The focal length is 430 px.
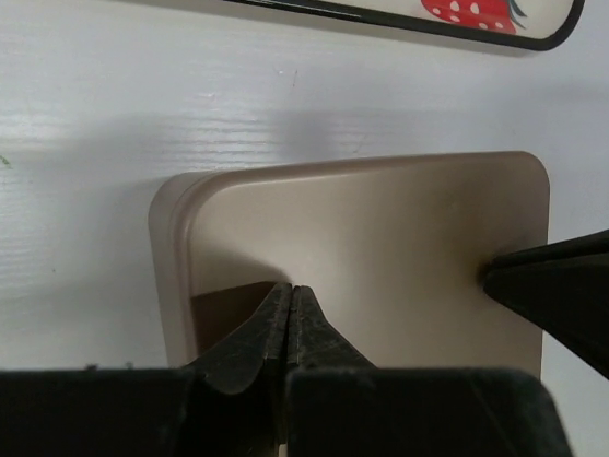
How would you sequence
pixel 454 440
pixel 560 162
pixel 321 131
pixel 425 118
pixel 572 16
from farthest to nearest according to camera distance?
pixel 560 162, pixel 572 16, pixel 425 118, pixel 321 131, pixel 454 440

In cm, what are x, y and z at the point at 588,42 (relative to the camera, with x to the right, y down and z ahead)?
(20.6, -13.5, 31.0)

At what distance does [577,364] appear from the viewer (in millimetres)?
357

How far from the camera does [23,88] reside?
162 millimetres

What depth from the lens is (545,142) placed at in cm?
30.1

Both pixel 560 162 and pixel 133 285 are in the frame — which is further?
pixel 560 162

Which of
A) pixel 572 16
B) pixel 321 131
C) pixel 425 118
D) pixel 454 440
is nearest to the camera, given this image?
pixel 454 440

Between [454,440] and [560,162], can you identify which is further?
[560,162]

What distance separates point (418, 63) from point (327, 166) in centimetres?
12.5

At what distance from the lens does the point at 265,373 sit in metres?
0.075

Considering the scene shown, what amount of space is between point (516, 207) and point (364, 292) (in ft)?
0.300

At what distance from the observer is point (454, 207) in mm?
183

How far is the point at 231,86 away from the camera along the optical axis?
0.198 m

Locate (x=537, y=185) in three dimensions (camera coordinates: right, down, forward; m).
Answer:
(0.113, -0.021, 0.206)

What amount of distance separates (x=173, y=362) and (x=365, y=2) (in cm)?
19.8

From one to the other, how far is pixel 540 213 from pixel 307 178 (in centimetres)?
13.0

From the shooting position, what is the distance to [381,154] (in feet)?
0.787

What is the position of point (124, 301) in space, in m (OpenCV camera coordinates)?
(-0.079, 0.032, 0.186)

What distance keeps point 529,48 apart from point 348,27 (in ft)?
0.403

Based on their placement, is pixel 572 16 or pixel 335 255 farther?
pixel 572 16

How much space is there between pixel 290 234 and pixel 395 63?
0.138 metres

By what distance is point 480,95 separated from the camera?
26.8 centimetres

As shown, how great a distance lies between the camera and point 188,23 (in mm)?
186
